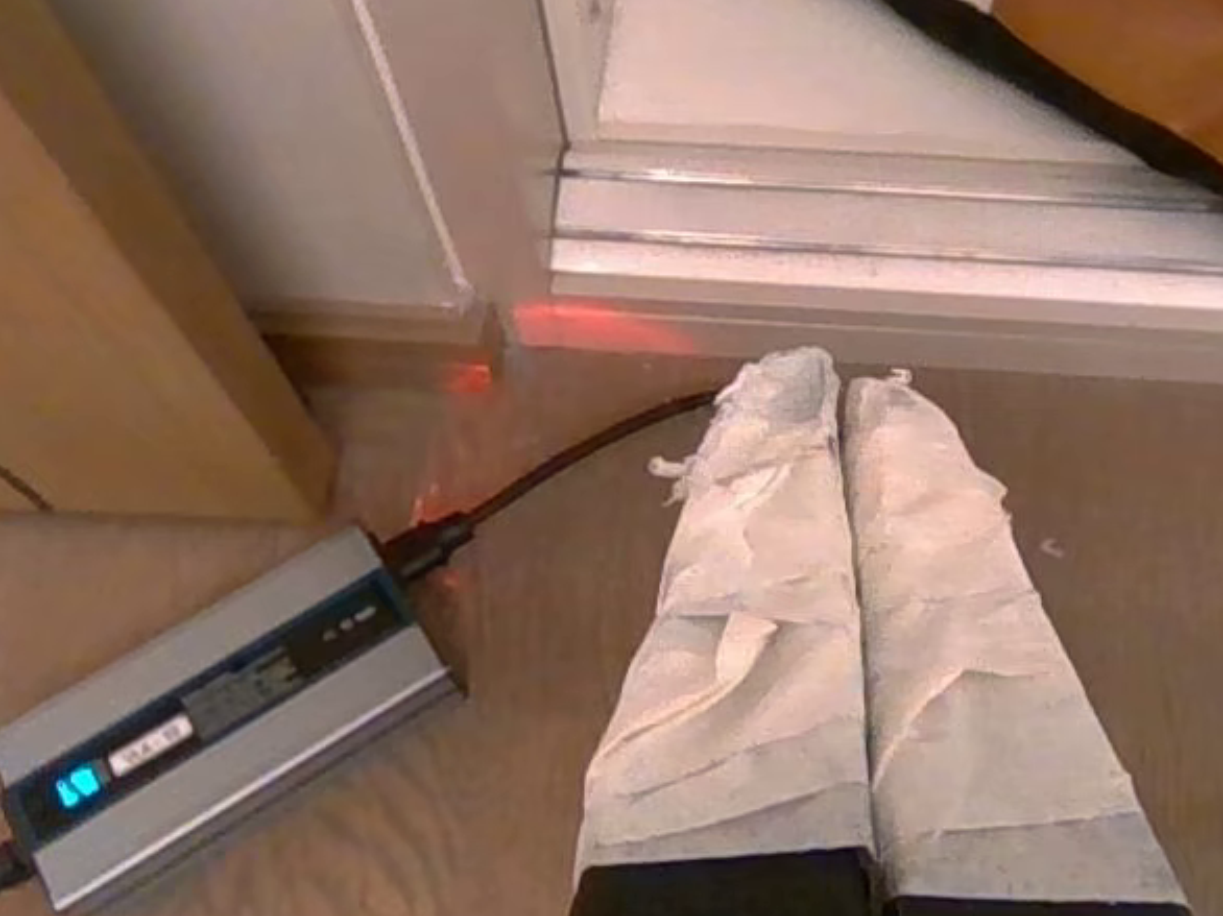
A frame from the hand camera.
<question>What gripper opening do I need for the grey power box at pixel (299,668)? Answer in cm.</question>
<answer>10.3 centimetres.</answer>
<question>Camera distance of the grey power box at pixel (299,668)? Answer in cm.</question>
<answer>67.3 centimetres.</answer>
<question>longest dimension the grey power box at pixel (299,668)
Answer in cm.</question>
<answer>21.0 centimetres.</answer>
